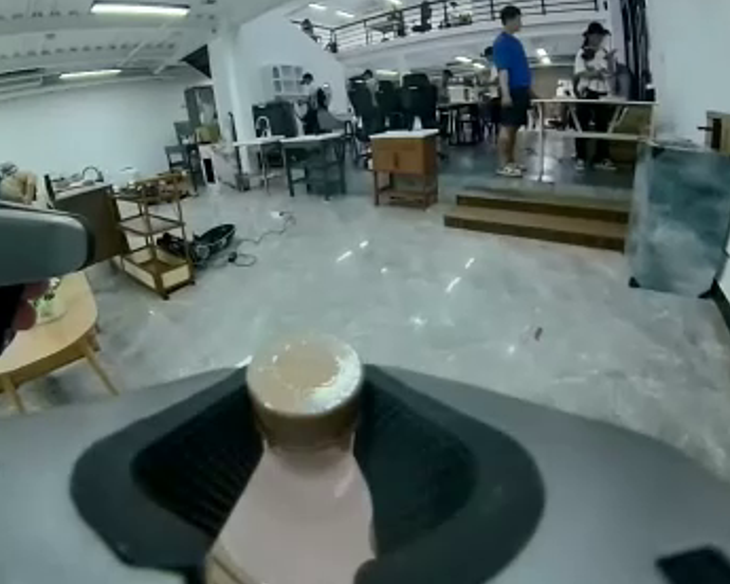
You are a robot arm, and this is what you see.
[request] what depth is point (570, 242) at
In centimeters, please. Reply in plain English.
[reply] From the lens, point (570, 242) is about 219.2 centimeters away.
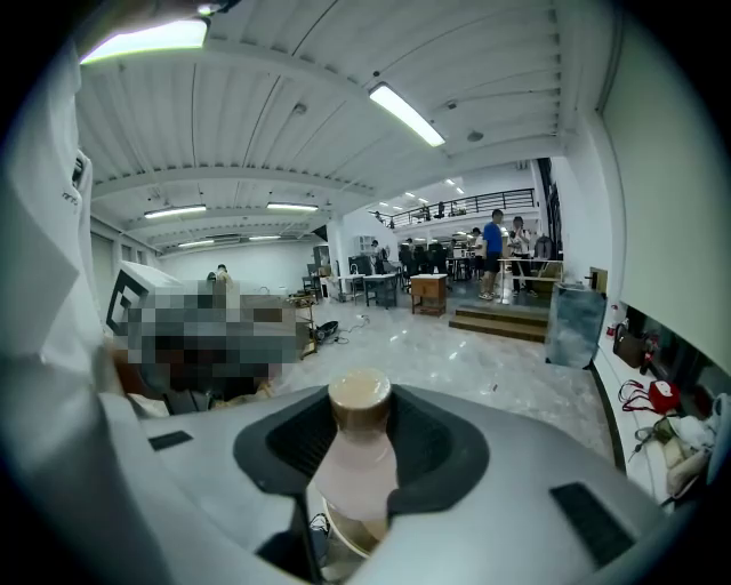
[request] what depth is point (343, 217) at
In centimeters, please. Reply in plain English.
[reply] From the lens, point (343, 217) is about 492.4 centimeters away.
